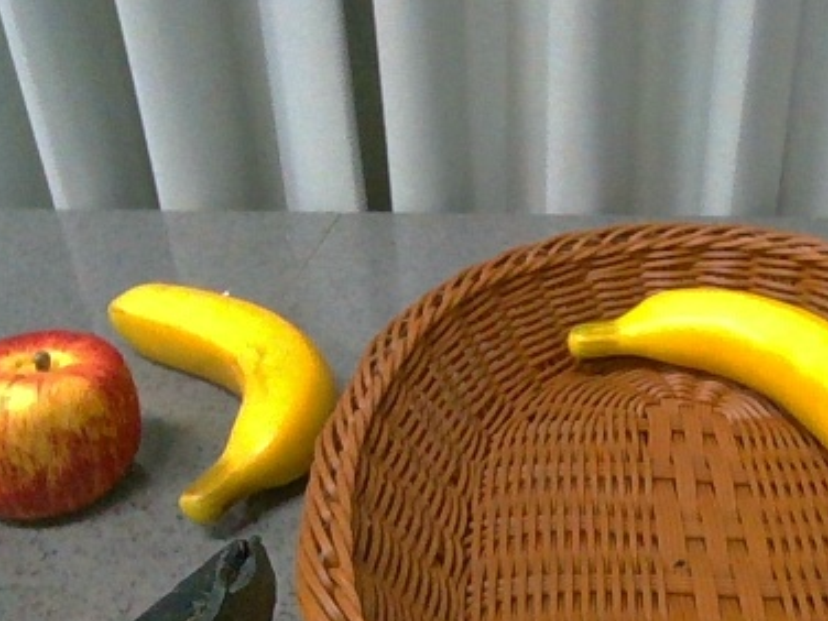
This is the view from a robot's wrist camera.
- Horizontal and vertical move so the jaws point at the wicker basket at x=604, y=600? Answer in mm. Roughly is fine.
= 16 to the right, then 145 down
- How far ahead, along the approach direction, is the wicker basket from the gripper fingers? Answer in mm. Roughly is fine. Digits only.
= 136
